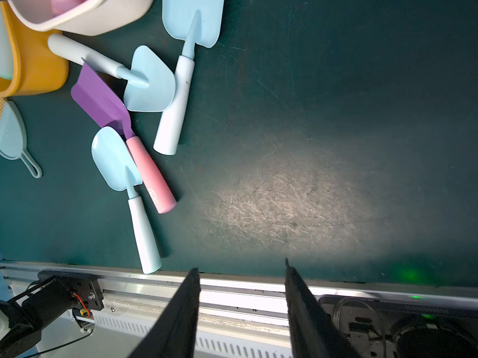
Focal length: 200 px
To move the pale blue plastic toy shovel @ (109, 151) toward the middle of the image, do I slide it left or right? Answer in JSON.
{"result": "right"}
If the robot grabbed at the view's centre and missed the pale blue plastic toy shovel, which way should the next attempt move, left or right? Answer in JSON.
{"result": "left"}
